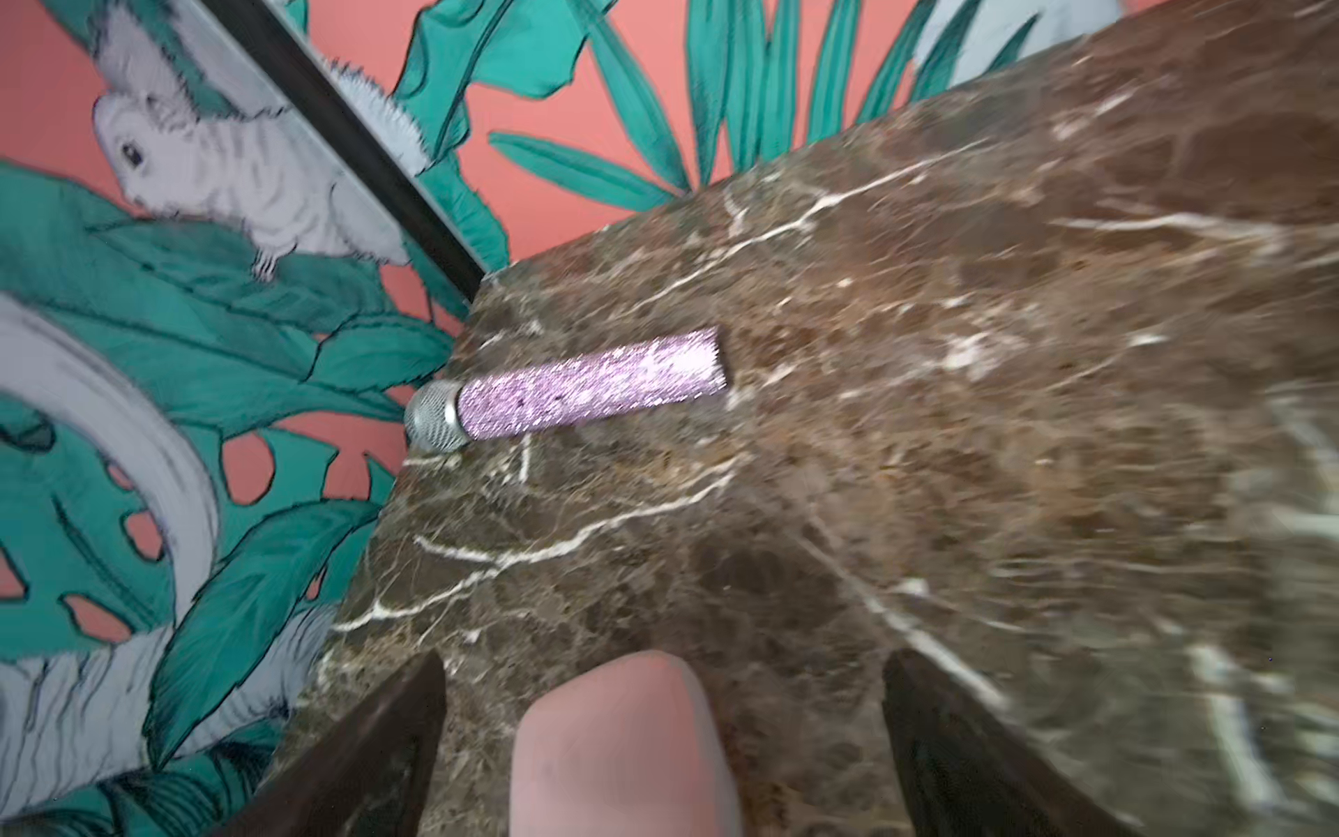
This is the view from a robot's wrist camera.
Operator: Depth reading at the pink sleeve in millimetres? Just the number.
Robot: 155
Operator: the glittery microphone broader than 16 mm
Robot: Yes
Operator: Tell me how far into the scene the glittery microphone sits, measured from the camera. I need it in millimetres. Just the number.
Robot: 286
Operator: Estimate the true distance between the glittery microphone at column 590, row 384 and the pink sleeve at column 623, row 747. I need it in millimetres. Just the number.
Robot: 179
